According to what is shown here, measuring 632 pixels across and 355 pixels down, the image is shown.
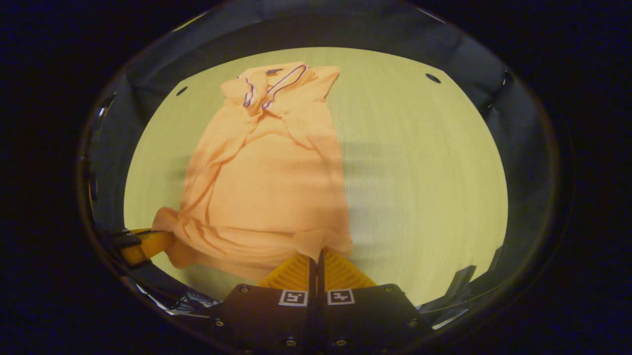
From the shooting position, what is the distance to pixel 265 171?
200mm

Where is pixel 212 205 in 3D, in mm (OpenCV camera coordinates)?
(-146, 39, 185)

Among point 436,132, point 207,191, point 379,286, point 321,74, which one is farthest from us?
point 321,74

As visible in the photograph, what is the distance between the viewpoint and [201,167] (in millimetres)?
193

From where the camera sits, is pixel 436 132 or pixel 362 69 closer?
pixel 436 132

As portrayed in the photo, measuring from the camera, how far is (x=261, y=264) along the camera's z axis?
16.1cm

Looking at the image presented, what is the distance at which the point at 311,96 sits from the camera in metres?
0.235

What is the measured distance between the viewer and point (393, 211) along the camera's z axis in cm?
18.5

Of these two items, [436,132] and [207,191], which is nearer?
[207,191]

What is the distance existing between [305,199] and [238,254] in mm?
120

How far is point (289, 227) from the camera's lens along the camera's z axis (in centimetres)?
17.9

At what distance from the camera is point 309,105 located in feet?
0.751

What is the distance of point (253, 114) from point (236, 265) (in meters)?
0.255

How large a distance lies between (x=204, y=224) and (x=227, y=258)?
0.064 m

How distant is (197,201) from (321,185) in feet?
0.599

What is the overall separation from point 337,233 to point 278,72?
0.400 metres

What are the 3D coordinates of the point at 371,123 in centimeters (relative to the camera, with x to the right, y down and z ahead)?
(8.7, -10.6, 22.7)

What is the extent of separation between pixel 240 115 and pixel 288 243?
0.801 feet

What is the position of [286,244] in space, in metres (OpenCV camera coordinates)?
(-0.035, 0.083, 0.168)

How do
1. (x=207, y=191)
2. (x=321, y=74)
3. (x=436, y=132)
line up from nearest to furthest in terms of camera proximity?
(x=207, y=191) < (x=436, y=132) < (x=321, y=74)

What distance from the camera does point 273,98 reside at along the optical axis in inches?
9.27

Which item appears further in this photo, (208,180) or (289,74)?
(289,74)

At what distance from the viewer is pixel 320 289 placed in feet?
0.249
